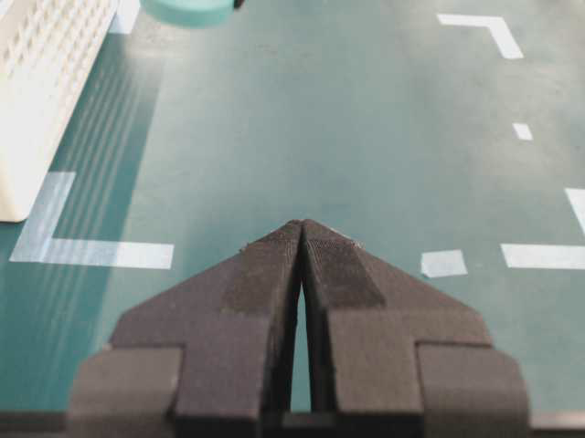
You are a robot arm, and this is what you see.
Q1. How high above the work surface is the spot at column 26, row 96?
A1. 6.6 cm

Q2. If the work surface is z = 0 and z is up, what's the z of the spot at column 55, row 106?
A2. 3.1 cm

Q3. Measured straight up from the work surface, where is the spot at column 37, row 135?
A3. 3.6 cm

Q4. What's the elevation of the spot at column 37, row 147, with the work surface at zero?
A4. 3.0 cm

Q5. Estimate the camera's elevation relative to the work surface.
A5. 25.6 cm

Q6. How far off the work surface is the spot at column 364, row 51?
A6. 0.0 cm

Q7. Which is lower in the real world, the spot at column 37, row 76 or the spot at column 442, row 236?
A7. The spot at column 442, row 236

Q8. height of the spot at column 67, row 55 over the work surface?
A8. 4.6 cm

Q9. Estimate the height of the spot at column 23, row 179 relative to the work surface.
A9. 2.8 cm

